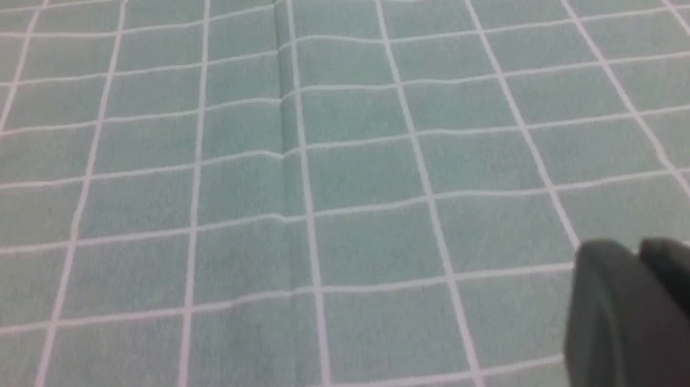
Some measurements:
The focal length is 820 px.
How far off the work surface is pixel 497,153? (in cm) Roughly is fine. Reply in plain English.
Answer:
It's 0 cm up.
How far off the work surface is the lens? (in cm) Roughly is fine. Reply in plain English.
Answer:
The camera is at 21 cm.
